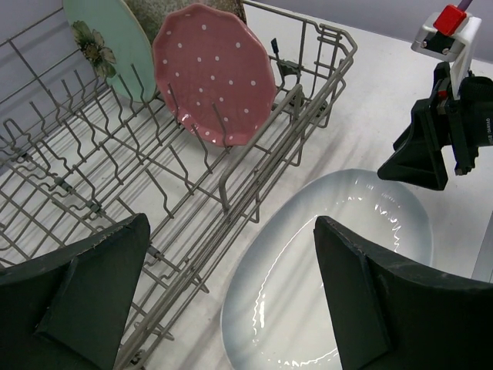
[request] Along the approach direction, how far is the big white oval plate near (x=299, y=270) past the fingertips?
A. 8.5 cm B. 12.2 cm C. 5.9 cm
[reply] A
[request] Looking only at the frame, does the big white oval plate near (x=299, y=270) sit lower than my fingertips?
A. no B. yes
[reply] B
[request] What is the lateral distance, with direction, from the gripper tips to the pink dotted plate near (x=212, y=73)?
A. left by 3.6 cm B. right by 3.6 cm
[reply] A
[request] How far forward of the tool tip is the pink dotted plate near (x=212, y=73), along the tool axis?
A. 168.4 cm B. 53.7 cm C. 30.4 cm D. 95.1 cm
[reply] C
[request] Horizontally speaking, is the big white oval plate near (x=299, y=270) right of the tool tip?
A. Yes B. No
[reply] A
